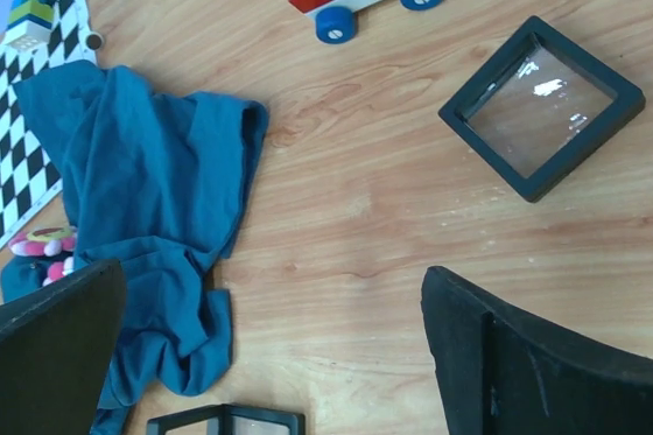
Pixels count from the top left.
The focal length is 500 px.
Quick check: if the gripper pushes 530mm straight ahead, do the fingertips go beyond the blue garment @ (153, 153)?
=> yes
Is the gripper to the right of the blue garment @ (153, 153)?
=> yes
